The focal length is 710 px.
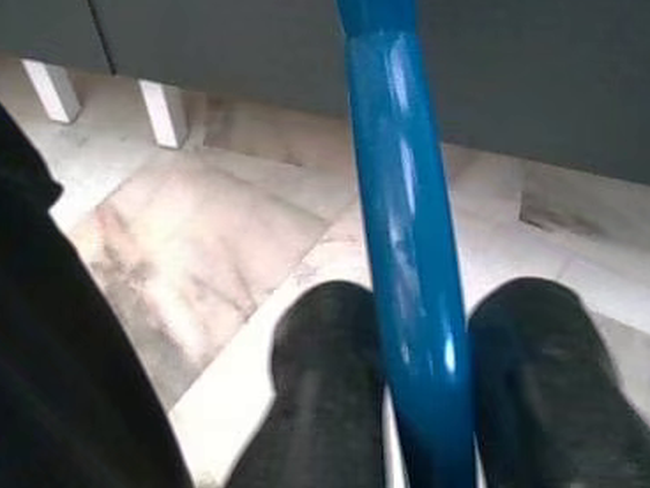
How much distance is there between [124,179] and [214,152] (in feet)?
0.445

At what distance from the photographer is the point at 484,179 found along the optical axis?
103.9cm

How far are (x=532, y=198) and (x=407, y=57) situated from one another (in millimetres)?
966

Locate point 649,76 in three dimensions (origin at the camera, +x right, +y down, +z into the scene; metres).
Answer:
(0.292, -0.150, 0.630)

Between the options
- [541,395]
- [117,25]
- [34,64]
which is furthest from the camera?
[34,64]

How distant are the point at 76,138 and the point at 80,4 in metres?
0.330

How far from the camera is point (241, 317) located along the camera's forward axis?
92.1 centimetres

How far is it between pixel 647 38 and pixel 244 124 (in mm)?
655

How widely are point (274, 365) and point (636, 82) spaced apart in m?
0.640

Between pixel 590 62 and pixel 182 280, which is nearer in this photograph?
pixel 590 62

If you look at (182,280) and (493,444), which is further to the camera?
(182,280)

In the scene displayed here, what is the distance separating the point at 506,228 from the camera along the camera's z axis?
38.78 inches

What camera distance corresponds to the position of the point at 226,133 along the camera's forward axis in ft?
3.641

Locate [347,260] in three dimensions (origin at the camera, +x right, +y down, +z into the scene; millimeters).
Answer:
(30, 24, 963)

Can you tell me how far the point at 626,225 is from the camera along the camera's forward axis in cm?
97.9

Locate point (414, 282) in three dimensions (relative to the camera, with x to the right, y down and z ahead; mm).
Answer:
(11, 5, 85)

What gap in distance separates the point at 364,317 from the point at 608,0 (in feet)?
1.910

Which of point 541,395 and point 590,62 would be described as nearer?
point 541,395

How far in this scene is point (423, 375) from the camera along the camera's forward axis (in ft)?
0.271

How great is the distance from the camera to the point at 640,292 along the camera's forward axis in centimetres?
91.1

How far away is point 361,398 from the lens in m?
0.079

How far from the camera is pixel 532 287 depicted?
0.095 metres

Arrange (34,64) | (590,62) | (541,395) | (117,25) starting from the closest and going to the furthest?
(541,395) < (590,62) < (117,25) < (34,64)
